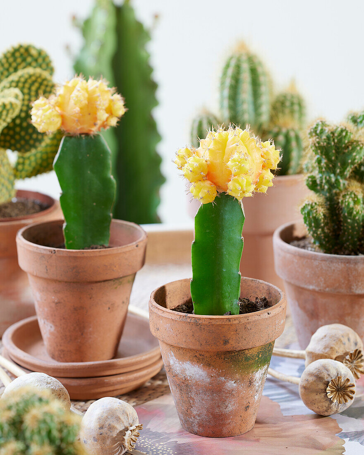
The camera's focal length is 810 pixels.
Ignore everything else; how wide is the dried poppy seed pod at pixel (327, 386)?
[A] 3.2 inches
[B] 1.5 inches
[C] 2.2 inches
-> [B] 1.5 inches
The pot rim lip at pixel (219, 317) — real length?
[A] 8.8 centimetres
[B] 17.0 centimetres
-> [A] 8.8 centimetres
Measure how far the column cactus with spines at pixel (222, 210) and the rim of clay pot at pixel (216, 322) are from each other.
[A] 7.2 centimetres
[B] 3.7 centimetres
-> [A] 7.2 centimetres
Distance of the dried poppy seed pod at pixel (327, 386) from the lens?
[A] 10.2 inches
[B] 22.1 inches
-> [B] 22.1 inches
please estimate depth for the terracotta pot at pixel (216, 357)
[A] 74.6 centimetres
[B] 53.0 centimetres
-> [B] 53.0 centimetres
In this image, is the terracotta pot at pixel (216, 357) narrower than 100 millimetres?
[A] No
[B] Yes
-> [B] Yes
